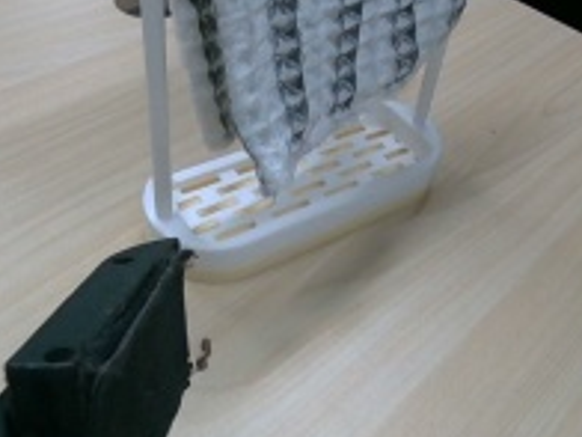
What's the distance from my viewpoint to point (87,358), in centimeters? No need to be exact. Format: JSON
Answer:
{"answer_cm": 7}
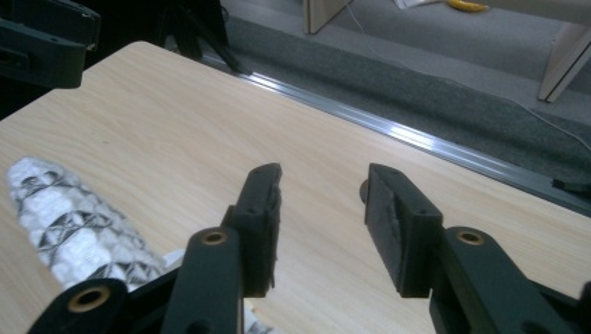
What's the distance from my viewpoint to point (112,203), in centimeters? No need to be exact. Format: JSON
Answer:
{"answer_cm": 36}
